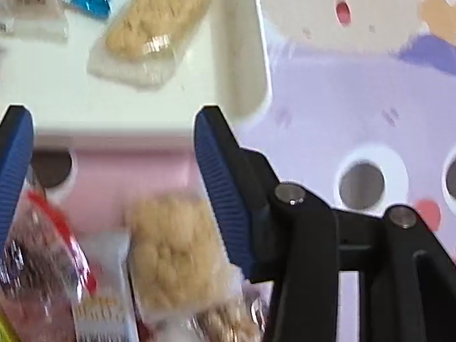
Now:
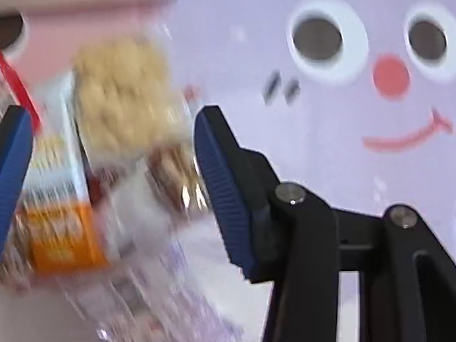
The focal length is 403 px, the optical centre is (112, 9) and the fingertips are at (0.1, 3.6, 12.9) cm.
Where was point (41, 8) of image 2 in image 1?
[91, 149]
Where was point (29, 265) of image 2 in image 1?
out of view
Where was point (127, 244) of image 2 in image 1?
out of view
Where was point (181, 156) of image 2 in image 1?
[227, 313]
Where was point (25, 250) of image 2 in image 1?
out of view
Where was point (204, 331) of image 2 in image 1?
out of view
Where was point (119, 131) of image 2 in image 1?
[171, 291]
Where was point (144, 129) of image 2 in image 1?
[195, 290]
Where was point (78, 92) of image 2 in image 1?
[133, 253]
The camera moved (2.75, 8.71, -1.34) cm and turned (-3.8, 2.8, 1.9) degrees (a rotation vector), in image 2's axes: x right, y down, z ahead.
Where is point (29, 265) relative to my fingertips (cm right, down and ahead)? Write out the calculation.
Match in image 1: out of view, so can't triangulate
Estimated depth ≈ 20.0 cm
Right of the camera ≈ -4.9 cm
Down from the camera ≈ 15.1 cm
From the fingertips = (right, down, depth) − fingertips = (-4.9, 15.1, 20.0) − (0.1, 3.6, 12.9) = (-5.0, 11.5, 7.1) cm
Would closing now pinch that exact spot? no
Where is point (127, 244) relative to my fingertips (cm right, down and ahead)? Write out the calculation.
Match in image 1: out of view, so can't triangulate
Estimated depth ≈ 22.5 cm
Right of the camera ≈ 0.9 cm
Down from the camera ≈ 14.9 cm
From the fingertips = (right, down, depth) − fingertips = (0.9, 14.9, 22.5) − (0.1, 3.6, 12.9) = (0.8, 11.3, 9.6) cm
Would closing now pinch that exact spot? no
